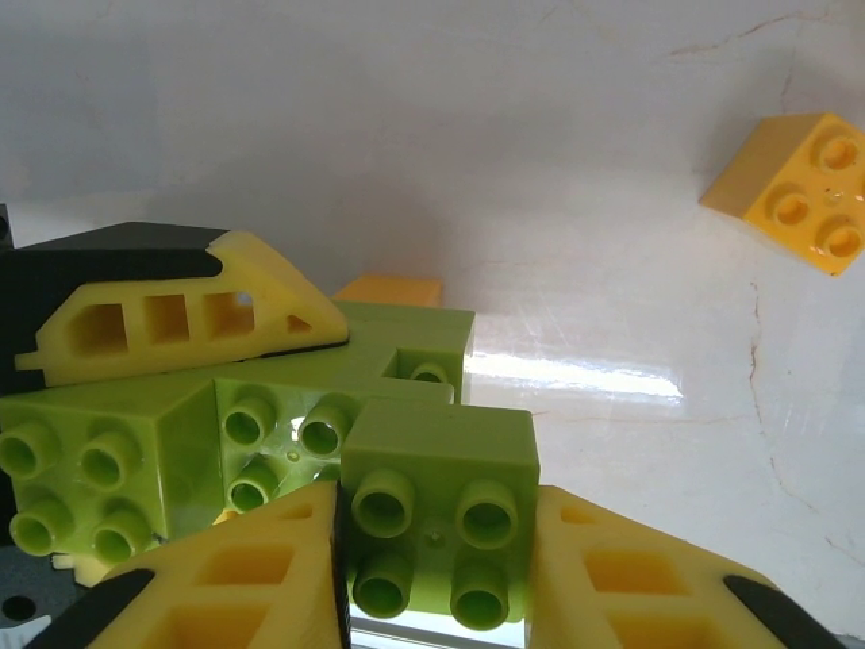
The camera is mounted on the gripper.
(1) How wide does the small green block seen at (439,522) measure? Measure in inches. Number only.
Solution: 1.1
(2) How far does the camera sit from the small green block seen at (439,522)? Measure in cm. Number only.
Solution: 8.5
